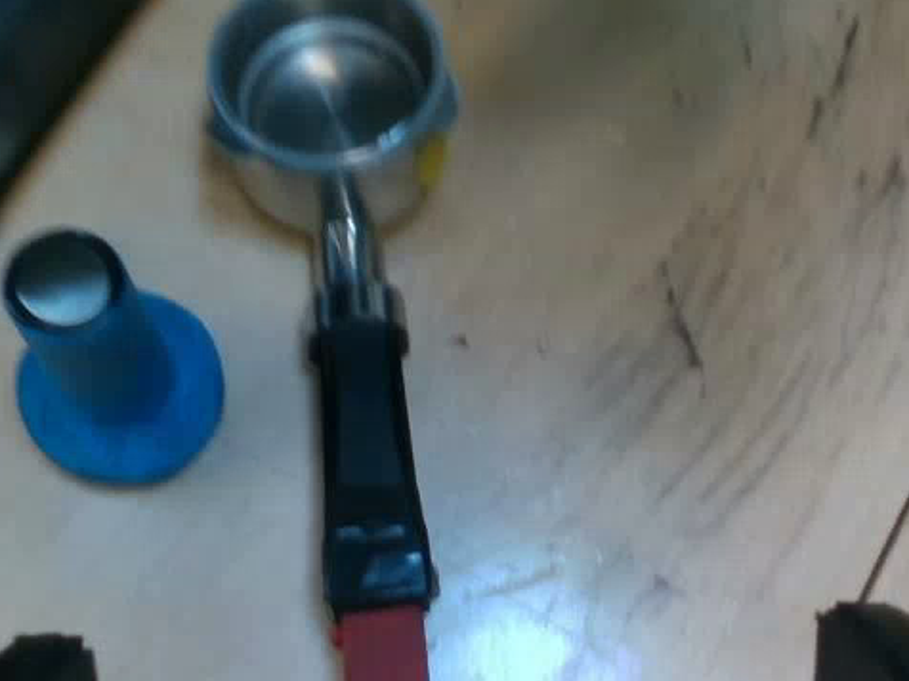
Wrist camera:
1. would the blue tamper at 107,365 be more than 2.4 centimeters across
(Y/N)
Y.
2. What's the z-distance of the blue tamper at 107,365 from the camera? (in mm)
250 millimeters.
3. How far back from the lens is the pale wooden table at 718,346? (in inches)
12.4 inches.
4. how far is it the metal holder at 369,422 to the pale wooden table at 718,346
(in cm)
10.3 centimeters.
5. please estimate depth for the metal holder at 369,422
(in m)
0.278 meters.
